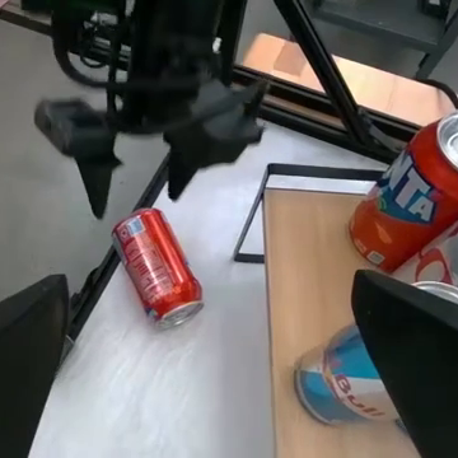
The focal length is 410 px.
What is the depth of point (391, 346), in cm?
9.1
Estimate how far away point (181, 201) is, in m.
0.538
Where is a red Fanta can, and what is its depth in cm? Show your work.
Pixel: (155, 266)
Edge pixels: (130, 215), (184, 320)
Apparent span = √((184 − 130)² + (320 − 215)²) = 118 px
True span ≈ 12.5 cm
Distance from the camera = focal length × true span ÷ apparent span = 410 × 12.5 ÷ 118 = 43.4 cm
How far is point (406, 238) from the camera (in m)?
0.279
